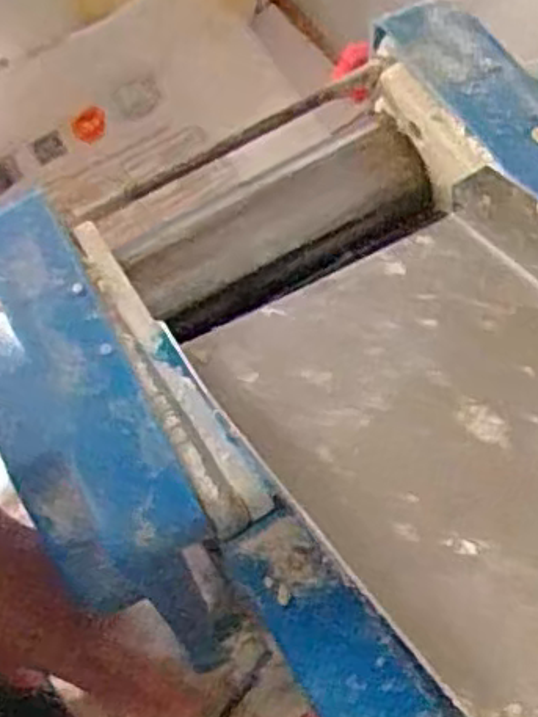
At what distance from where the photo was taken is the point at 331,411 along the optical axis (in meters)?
0.38

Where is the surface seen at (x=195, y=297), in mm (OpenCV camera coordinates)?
(-34, -27, 448)

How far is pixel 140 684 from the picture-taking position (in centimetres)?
53.6

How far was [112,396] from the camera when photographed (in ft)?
1.24

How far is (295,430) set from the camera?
1.216ft

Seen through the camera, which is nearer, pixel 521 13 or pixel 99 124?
pixel 521 13

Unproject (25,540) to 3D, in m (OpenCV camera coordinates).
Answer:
(-0.135, 0.104, 0.513)

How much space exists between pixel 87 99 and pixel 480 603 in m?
0.60

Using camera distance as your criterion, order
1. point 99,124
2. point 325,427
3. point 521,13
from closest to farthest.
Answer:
point 325,427
point 521,13
point 99,124

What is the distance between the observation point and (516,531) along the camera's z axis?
0.32 metres

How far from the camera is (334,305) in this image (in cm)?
41.8

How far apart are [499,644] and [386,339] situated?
0.491 ft

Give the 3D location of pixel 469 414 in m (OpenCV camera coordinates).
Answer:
(0.081, 0.023, 0.360)

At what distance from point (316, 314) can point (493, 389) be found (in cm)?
9.1

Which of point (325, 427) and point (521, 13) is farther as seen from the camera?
point (521, 13)

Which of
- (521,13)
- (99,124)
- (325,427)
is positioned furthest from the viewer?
(99,124)

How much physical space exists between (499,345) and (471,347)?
0.47 inches

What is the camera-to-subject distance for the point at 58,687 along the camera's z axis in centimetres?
53.2

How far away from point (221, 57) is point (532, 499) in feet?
1.75

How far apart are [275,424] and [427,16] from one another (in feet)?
0.72

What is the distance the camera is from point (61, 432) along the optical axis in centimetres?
37.3

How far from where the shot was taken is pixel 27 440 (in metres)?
0.37
